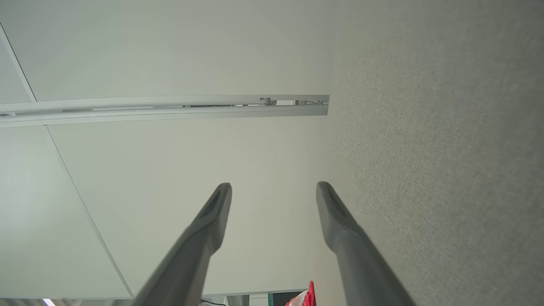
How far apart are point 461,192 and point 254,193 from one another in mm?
727

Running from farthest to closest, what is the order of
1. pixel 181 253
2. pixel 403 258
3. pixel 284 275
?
pixel 284 275
pixel 403 258
pixel 181 253

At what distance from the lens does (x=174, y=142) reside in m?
0.73

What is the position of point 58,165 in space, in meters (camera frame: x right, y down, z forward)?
(-0.782, -0.019, 0.740)

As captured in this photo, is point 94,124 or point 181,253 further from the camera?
point 94,124

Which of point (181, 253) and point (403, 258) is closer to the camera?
point (181, 253)

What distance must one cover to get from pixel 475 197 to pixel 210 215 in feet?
0.45

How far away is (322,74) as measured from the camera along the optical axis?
0.67m

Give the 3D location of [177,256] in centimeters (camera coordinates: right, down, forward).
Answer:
(-3.0, 2.7, 6.5)

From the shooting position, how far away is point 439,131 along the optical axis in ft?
0.43

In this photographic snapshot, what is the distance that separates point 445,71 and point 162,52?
2.375 feet

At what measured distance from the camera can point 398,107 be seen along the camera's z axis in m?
0.17

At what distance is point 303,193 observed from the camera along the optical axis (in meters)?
0.83

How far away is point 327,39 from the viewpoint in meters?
0.63

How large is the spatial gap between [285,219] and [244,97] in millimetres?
502

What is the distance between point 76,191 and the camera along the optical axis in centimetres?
78.3

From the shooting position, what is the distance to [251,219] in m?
0.86

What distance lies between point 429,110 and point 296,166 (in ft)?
2.12

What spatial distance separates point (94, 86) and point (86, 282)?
913mm

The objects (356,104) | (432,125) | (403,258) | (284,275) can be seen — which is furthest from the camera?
(284,275)

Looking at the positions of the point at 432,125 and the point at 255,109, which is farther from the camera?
the point at 255,109

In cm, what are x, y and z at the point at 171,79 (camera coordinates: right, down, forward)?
(-31.6, -28.6, 65.3)

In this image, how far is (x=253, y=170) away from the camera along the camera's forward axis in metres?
0.78
